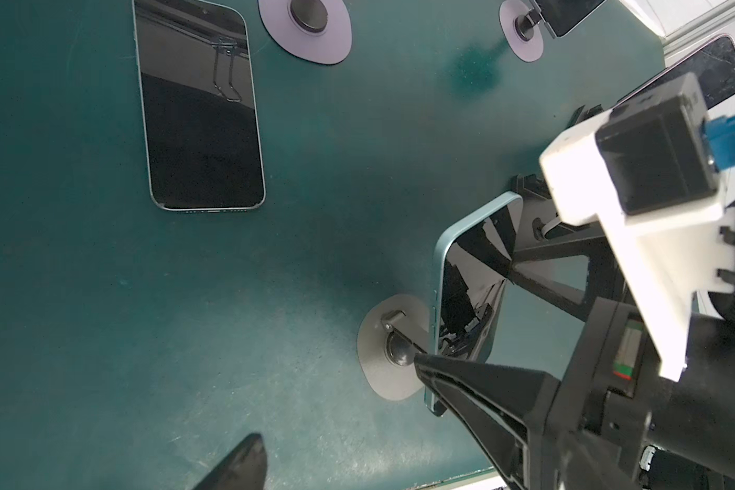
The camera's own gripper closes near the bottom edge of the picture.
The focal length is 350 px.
The distance between the lens and the empty purple stand at [306, 18] is 309 mm.
The alignment correction needed for the empty purple stand at [306, 18] in the tool frame is 88 mm to the left and 121 mm up.
